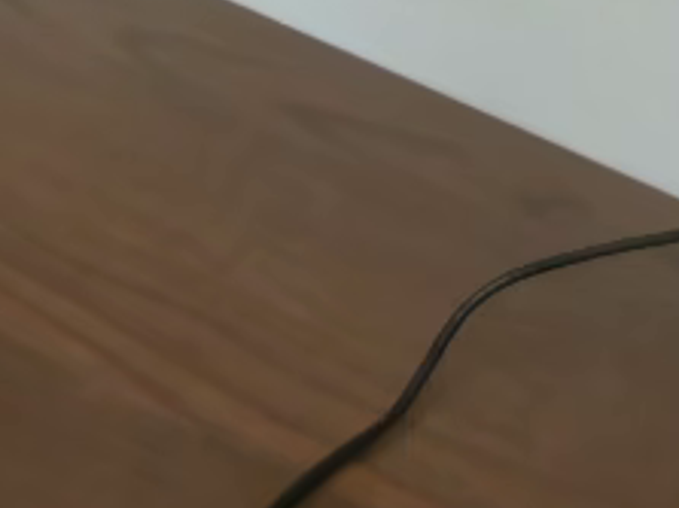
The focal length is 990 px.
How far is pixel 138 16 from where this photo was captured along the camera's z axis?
569 millimetres

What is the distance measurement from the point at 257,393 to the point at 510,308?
0.471 feet

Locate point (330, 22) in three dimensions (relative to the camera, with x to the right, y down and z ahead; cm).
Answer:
(-0.5, -14.7, 61.7)

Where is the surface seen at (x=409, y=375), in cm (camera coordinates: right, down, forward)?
(2.8, 4.7, 38.9)

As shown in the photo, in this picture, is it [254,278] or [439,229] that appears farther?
[439,229]

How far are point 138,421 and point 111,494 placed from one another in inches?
1.19

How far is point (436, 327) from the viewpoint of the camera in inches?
16.57

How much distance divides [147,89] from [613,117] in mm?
282

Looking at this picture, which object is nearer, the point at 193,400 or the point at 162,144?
the point at 193,400

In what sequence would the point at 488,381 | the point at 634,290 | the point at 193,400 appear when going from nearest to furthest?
1. the point at 193,400
2. the point at 488,381
3. the point at 634,290

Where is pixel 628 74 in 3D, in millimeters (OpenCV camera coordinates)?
(174, -108, 581)

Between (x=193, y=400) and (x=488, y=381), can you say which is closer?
(x=193, y=400)

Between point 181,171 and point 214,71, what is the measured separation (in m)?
0.11

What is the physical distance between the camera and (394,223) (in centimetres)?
47.6

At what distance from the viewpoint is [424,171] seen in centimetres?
52.8

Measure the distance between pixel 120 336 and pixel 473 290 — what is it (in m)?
0.17

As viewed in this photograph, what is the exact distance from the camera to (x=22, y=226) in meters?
0.39

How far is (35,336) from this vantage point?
343 millimetres

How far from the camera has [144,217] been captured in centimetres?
41.7

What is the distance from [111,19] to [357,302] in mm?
247

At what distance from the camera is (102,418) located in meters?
0.32

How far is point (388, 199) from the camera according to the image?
0.49 meters

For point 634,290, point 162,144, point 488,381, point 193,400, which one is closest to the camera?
point 193,400
